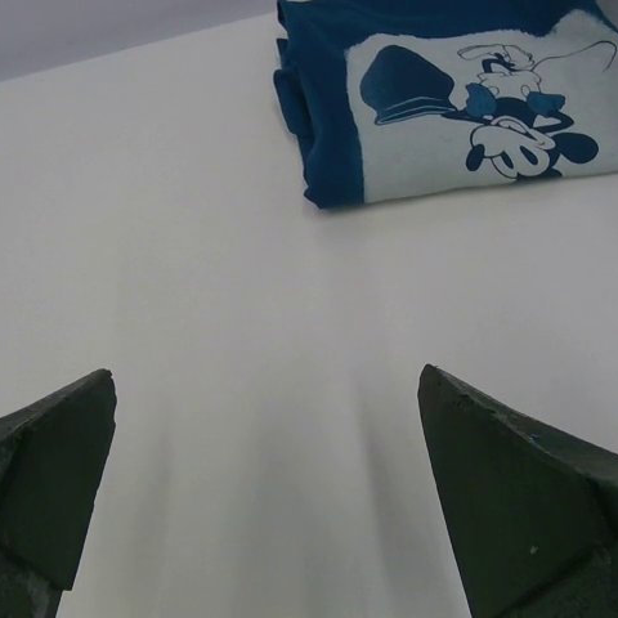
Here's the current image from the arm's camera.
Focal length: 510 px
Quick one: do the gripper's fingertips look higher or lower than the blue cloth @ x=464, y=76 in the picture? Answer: lower
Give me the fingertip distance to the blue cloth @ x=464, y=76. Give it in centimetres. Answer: approx 27.7 centimetres
